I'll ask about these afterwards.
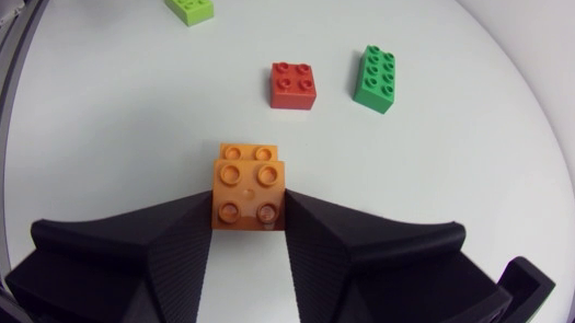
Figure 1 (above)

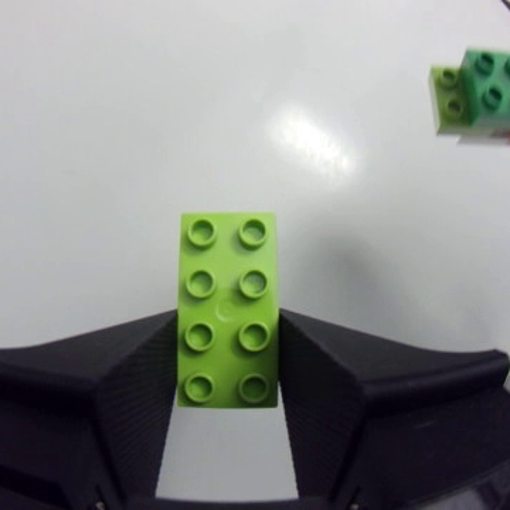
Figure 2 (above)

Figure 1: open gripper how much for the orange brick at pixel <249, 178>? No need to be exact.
Approx. 3 centimetres

